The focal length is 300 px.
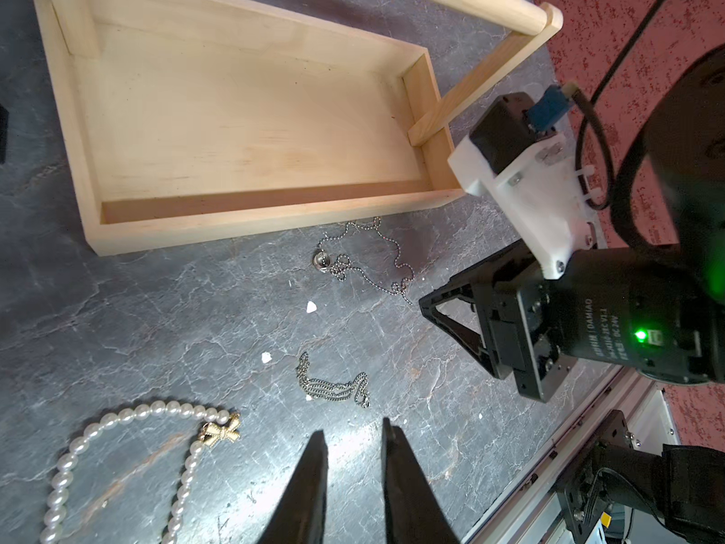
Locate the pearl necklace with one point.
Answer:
(62, 471)

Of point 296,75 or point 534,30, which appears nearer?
point 534,30

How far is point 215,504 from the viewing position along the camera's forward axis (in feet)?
0.614

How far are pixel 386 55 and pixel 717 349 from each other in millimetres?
312

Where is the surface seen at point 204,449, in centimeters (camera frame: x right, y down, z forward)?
(-9.8, 10.3, 18.8)

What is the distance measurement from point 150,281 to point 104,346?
0.041 meters

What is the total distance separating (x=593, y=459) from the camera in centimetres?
39.8

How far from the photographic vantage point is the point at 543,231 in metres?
0.164

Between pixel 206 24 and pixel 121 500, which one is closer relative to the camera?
pixel 121 500

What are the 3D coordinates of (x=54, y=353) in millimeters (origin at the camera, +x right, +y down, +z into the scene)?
(-164, 41, 159)

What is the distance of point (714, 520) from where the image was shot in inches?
11.44

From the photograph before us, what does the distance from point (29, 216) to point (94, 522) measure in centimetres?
15.6

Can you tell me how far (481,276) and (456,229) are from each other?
18.5 centimetres

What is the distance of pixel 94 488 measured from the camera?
15.9 cm

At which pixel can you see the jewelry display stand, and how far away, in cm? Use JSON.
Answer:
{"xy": [254, 118], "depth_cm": 24.0}

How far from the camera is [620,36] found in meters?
0.552

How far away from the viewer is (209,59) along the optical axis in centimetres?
22.8

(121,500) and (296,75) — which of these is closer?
(121,500)

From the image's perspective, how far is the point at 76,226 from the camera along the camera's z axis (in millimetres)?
173

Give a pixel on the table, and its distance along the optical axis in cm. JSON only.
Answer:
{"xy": [43, 306], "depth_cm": 16.0}
